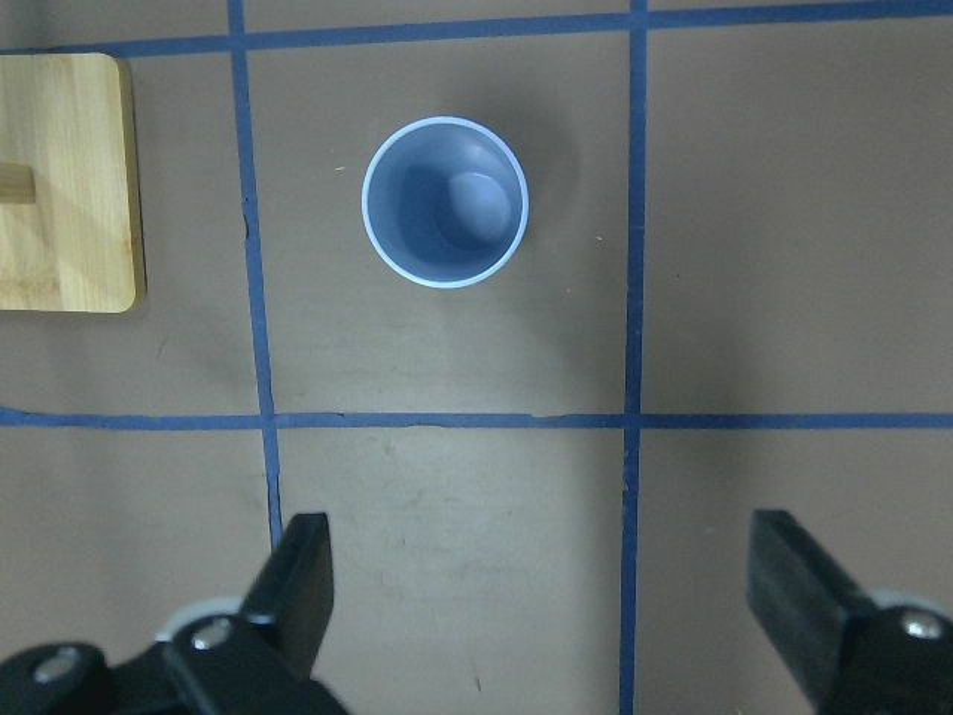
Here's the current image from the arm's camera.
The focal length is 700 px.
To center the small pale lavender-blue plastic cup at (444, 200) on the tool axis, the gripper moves 5 cm left and 8 cm up.
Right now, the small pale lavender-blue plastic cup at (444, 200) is 30 cm from the gripper tips.
